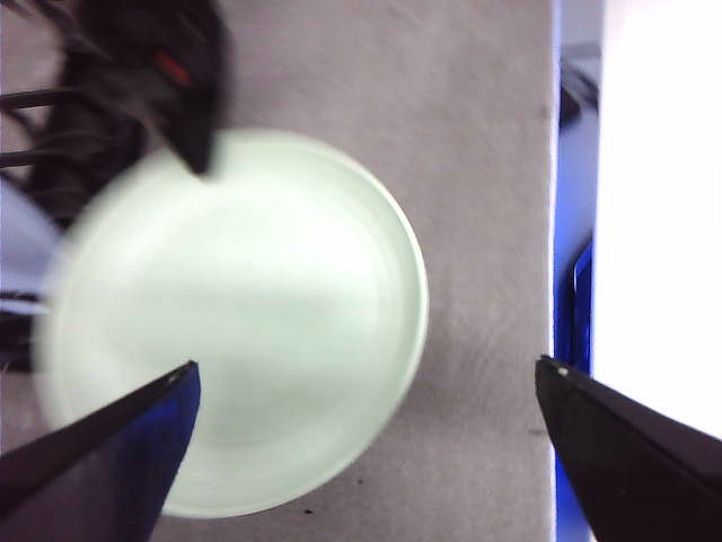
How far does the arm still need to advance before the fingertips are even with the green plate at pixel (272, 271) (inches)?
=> 7.2 inches.
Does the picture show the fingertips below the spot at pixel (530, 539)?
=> No.
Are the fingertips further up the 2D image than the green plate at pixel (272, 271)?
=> No.
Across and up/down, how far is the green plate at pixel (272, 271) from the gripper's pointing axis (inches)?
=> Left by 2.4 inches, down by 1.5 inches.
